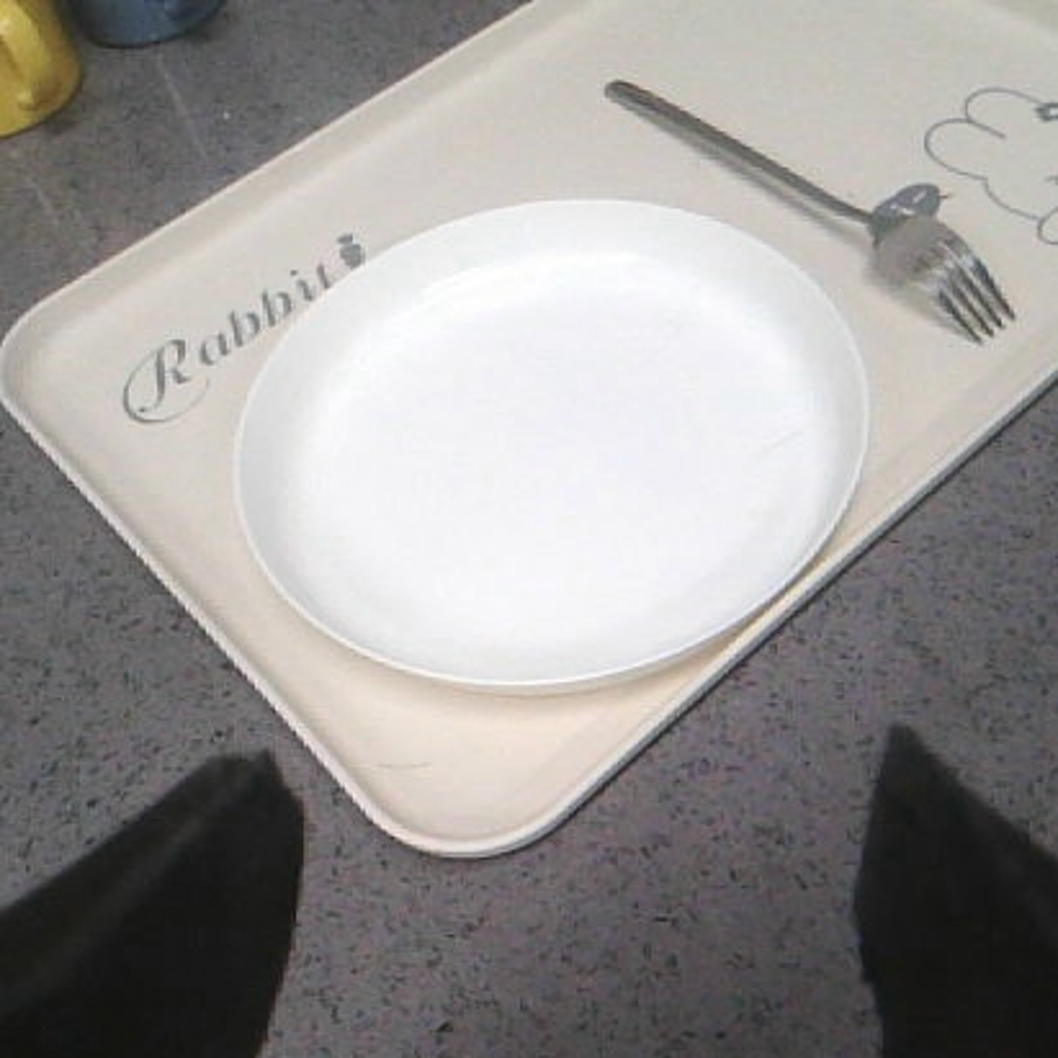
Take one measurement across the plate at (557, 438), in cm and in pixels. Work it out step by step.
Real size ≈ 18.1 cm
Edge pixels: (238, 446), (863, 446)
Size in pixels = 863 - 238 = 625 px
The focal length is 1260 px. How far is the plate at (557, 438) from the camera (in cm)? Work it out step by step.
Distance from the camera = focal length * real size / size in pixels = 1260 * 18.1 / 625 = 36.5 cm
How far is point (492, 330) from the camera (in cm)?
40.9
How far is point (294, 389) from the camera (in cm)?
39.0
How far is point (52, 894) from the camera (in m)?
0.087
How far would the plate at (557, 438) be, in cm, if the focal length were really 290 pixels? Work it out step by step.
Distance from the camera = focal length * real size / size in pixels = 290 * 18.1 / 625 = 8.4 cm
